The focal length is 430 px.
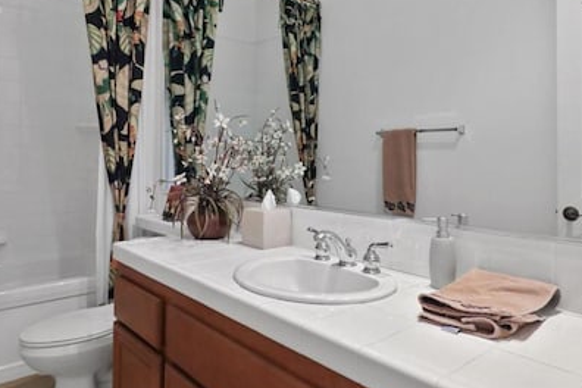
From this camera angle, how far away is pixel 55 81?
2870mm

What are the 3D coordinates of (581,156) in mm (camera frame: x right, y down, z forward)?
(655, -89, 989)

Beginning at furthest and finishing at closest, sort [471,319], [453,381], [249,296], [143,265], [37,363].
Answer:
[37,363], [143,265], [249,296], [471,319], [453,381]

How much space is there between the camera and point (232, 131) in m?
1.91

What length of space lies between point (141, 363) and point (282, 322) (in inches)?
30.5

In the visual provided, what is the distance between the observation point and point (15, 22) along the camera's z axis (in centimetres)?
266

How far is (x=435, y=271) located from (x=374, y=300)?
0.21 m

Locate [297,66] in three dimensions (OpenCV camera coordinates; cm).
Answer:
(2, -51, 166)

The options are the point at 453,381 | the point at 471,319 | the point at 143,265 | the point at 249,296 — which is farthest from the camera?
the point at 143,265

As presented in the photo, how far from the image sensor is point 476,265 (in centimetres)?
117

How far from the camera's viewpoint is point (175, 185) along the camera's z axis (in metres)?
2.02

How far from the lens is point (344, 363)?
2.68ft

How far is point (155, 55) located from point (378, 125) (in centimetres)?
142

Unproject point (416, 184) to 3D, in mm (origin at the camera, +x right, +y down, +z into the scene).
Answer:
(376, -34, 1305)

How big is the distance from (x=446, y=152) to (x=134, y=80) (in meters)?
1.65

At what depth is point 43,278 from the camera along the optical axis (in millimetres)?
2972

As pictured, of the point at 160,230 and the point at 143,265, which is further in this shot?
the point at 160,230

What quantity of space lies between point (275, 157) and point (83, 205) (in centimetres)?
199

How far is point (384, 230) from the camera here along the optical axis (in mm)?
1393

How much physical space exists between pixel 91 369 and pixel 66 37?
222 centimetres

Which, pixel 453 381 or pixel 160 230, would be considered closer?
pixel 453 381

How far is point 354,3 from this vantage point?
142cm

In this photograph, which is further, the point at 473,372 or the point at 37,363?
the point at 37,363
